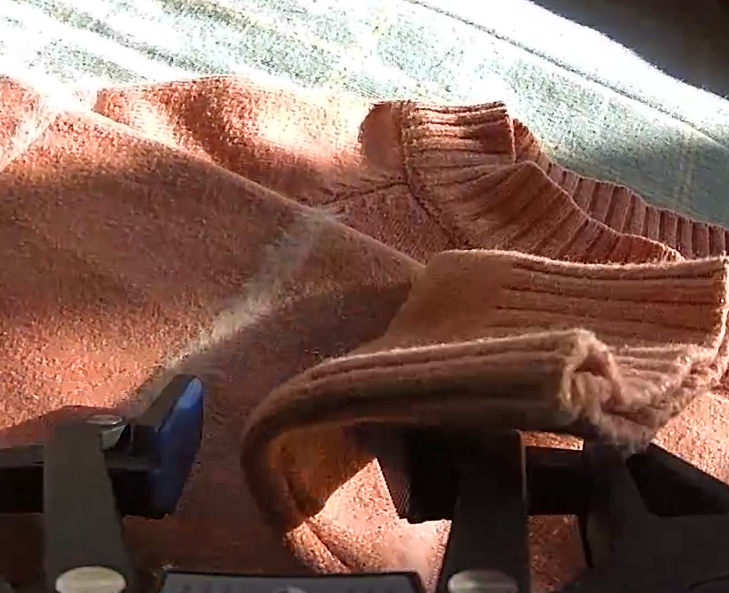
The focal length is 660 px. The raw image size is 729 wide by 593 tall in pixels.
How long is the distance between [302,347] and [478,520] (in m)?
0.12

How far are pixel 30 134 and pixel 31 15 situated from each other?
0.12 m

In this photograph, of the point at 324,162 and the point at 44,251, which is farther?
the point at 324,162

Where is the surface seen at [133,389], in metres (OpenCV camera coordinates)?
(-0.062, 0.026, 0.171)

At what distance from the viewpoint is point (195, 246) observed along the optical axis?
20.2cm

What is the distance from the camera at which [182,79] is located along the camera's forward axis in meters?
0.26

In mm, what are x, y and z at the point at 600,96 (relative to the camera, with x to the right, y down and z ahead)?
(111, -90, 286)

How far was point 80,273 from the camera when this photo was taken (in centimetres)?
19.1

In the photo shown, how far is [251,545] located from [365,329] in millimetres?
73

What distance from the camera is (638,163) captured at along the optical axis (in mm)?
263

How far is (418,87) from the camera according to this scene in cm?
28.0

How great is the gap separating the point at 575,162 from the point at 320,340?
0.457ft

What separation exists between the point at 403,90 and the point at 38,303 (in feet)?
0.57

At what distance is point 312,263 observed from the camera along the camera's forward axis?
0.663 feet

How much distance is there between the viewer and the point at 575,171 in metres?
0.26

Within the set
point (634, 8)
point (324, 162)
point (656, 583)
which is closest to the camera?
point (656, 583)

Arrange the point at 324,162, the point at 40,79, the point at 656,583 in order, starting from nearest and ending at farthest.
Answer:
the point at 656,583
the point at 324,162
the point at 40,79

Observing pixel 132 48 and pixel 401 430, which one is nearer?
pixel 401 430

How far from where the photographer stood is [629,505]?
7.3 centimetres

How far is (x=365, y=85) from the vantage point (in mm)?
278

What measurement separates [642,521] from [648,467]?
0.01 metres

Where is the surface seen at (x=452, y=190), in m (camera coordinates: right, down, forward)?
(0.031, -0.037, 0.231)
